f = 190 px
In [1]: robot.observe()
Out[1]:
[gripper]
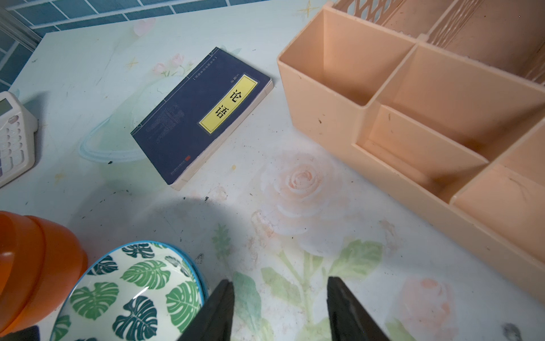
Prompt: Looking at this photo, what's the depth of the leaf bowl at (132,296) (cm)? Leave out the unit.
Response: 18.8

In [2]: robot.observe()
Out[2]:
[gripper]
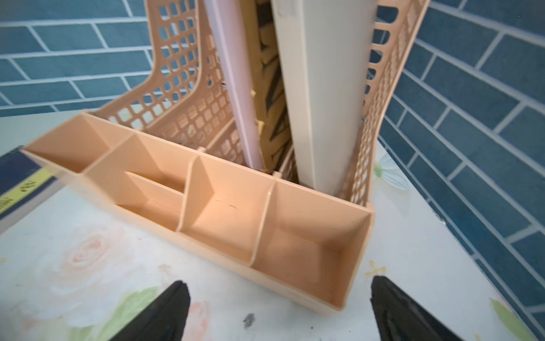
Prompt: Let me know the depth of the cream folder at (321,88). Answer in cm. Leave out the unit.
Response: 13.2

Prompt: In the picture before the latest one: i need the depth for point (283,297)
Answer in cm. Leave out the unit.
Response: 18.8

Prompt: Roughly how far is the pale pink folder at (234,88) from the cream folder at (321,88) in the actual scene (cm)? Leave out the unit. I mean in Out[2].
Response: 6.0

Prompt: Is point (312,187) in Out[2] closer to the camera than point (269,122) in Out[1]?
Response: yes

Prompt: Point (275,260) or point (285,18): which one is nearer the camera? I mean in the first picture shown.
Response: point (275,260)

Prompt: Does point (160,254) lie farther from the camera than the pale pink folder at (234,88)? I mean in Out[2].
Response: yes

